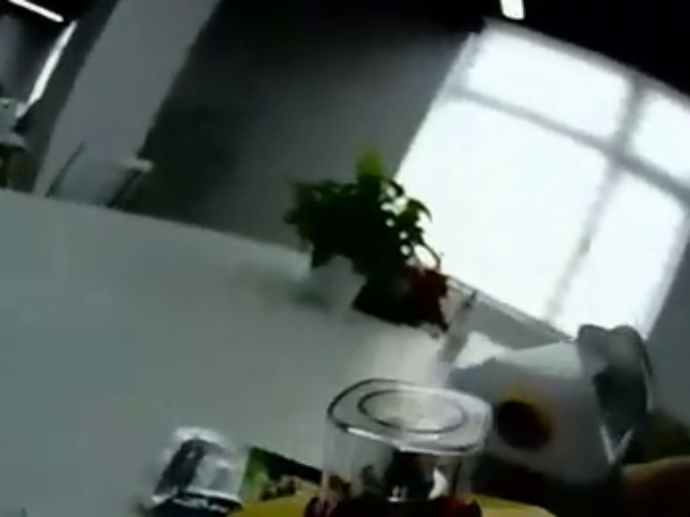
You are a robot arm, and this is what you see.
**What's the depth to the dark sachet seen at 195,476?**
Roughly 0.25 m.

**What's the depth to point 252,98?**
Roughly 2.77 m.

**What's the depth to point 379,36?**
Roughly 2.55 m.

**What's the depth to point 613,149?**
Roughly 1.99 m.

